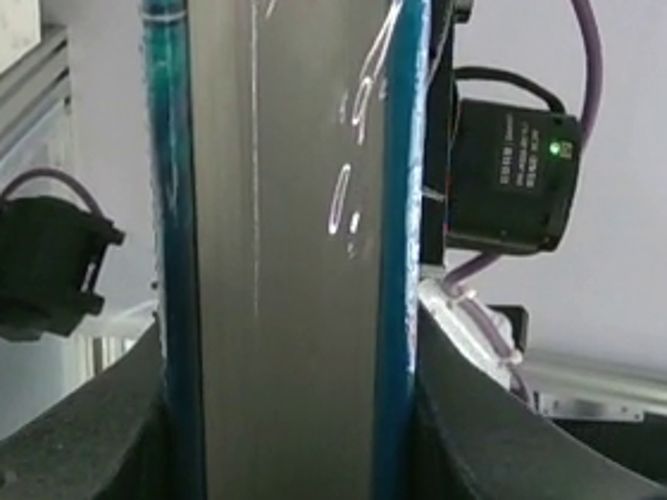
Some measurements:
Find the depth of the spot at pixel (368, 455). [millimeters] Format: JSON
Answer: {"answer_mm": 94}
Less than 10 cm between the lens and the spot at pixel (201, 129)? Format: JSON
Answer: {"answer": true}
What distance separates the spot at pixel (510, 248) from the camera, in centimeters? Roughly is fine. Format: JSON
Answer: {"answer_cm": 38}
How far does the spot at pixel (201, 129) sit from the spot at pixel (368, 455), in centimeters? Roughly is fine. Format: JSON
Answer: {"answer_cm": 4}
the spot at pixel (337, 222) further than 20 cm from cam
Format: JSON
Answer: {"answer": false}
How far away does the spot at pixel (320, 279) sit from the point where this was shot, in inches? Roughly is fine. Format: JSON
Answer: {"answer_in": 3}
